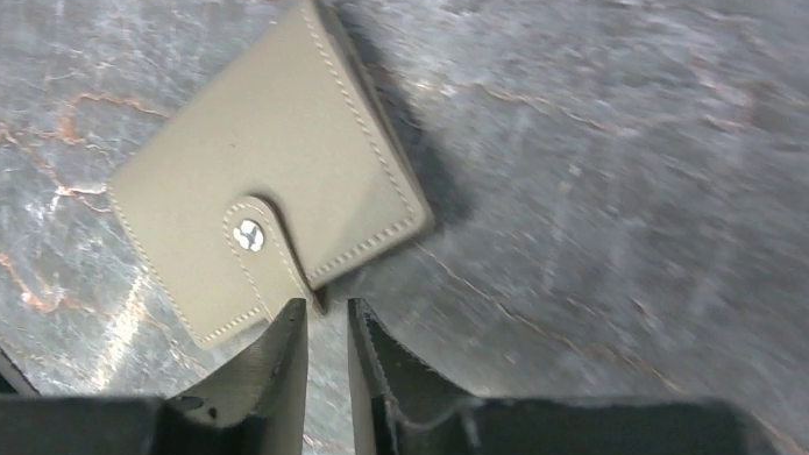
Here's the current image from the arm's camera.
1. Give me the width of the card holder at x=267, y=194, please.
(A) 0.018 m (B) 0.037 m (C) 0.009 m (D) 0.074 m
D
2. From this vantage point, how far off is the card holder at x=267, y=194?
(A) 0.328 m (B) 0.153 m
B
